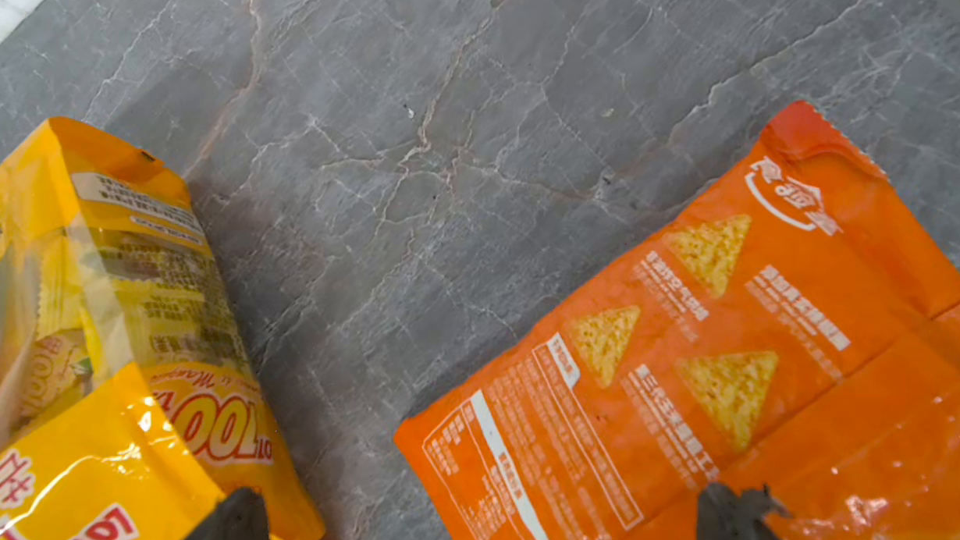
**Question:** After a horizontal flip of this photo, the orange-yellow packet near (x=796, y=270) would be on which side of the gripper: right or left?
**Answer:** left

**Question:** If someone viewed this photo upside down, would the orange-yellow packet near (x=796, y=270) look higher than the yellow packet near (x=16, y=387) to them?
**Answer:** no

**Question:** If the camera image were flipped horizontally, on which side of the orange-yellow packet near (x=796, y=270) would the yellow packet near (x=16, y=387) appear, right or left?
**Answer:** right

